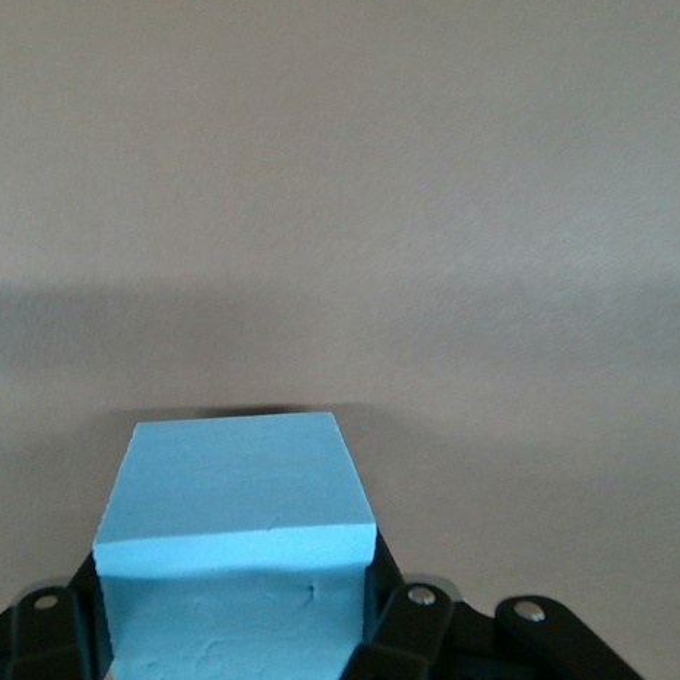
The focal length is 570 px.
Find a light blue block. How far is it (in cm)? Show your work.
Location: (234, 547)
Opposite edges: (94, 547), (373, 547)
Apparent span = 373 - 94 = 279 px
Physical span ≈ 6.0 cm
Depth = focal length * physical span / apparent span = 570 * 6.0 / 279 = 12.3 cm
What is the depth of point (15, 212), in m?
0.20
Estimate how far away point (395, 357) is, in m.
0.20
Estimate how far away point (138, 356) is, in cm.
20.3
